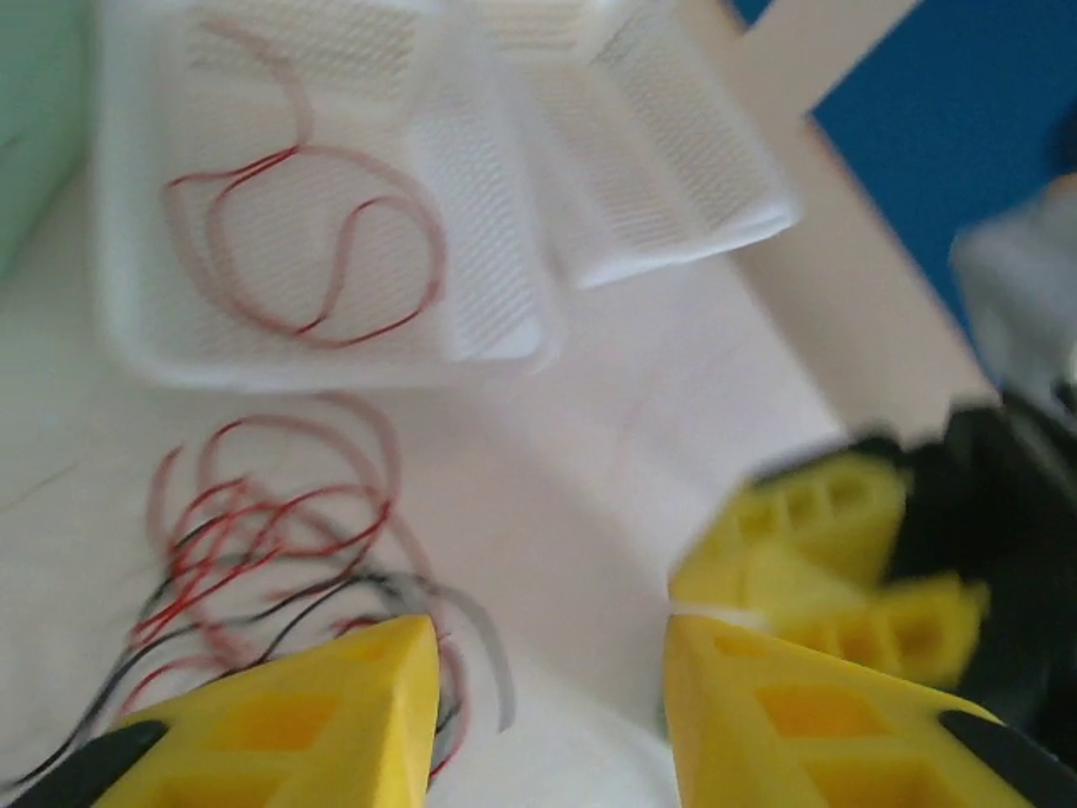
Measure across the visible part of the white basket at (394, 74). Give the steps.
Actual size ~ 27.0 cm
Edges: (96, 195), (529, 195)
Size in the image = 529 - 96 = 433 px
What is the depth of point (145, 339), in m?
0.34
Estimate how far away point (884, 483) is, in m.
0.17
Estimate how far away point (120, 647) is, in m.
0.36
